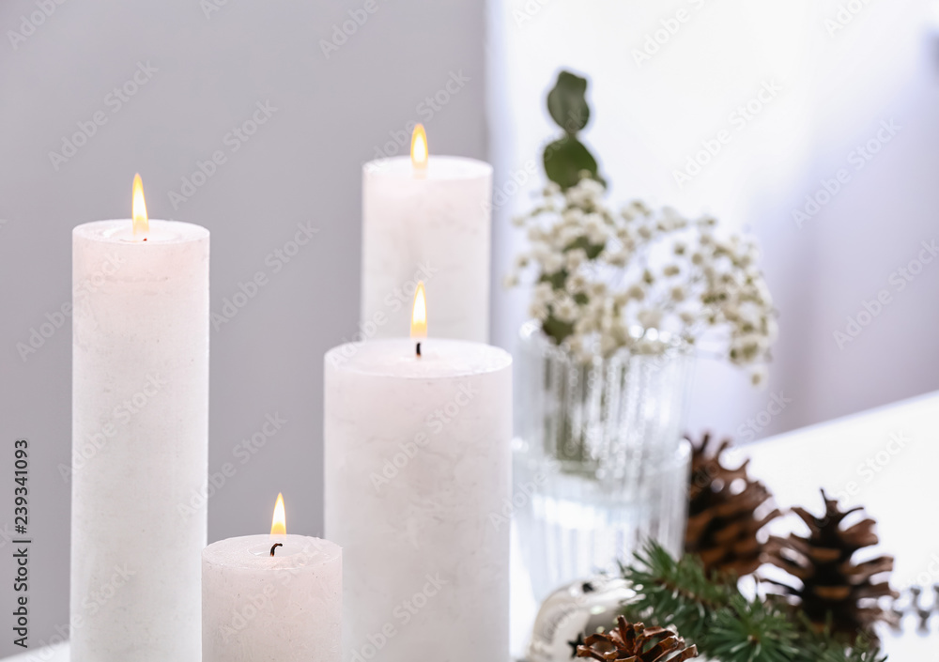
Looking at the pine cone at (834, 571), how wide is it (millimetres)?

50 mm

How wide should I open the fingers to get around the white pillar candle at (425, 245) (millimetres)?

59 mm

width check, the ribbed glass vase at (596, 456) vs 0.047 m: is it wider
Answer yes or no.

yes

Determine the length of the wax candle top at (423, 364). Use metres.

0.076 m

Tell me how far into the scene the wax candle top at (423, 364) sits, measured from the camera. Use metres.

0.622 m

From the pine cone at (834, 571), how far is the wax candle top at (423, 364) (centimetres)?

25.1 cm

